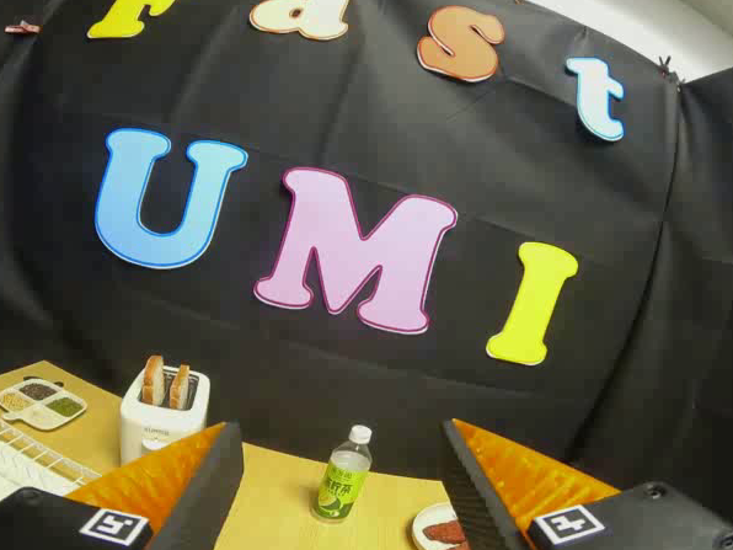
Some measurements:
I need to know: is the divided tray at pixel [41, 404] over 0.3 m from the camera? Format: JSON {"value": true}
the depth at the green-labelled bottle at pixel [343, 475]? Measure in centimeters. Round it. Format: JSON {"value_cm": 48}
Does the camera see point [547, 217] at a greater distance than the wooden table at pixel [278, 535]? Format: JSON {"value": true}
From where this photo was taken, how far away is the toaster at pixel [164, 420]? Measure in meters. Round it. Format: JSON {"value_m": 0.44}
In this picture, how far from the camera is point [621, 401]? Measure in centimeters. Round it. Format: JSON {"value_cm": 83}
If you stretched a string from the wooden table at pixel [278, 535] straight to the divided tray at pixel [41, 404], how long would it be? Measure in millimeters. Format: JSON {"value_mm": 482}
